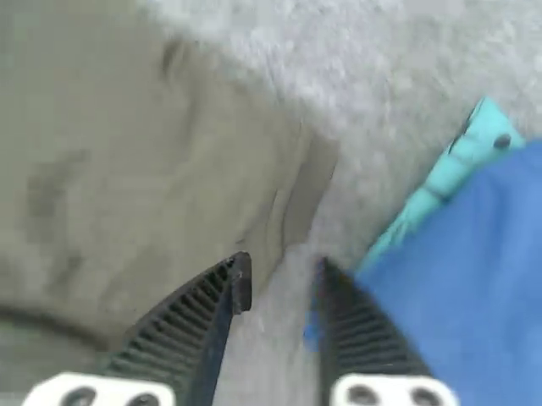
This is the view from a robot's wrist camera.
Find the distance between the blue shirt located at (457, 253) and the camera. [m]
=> about 0.203 m
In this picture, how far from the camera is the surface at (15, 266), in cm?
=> about 18.5 cm
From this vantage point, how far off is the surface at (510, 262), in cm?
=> about 20.6 cm
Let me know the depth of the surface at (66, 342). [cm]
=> about 19.1 cm
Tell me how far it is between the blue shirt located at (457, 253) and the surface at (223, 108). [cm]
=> about 14.7 cm
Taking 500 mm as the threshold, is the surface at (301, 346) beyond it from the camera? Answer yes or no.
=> no
